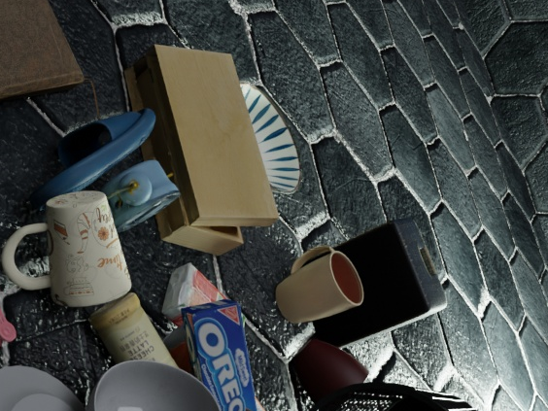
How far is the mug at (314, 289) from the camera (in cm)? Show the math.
Endpoints: (276, 304), (358, 273)
Physical span ≈ 12.6 cm
Span in the image = sqrt((358 - 276)^2 + (304 - 273)^2) = 88 px
Focal length ≈ 890 px
Depth = focal length * physical span / span in the image = 890 * 12.6 / 88 = 127.4 cm
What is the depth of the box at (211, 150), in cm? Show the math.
Endpoints: (163, 44), (219, 255)
Physical span ≈ 28.0 cm
Span in the image = sqrt((219 - 163)^2 + (255 - 44)^2) = 218 px
Depth = focal length * physical span / span in the image = 890 * 28.0 / 218 = 114.3 cm
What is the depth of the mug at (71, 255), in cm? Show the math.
Endpoints: (0, 256), (125, 256)
Physical span ≈ 12.2 cm
Span in the image = 125 - 0 = 125 px
Depth = focal length * physical span / span in the image = 890 * 12.2 / 125 = 86.9 cm
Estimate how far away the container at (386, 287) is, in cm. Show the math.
Endpoints: (313, 326), (439, 279)
Physical span ≈ 19.7 cm
Span in the image = sqrt((439 - 313)^2 + (326 - 279)^2) = 134 px
Depth = focal length * physical span / span in the image = 890 * 19.7 / 134 = 130.8 cm
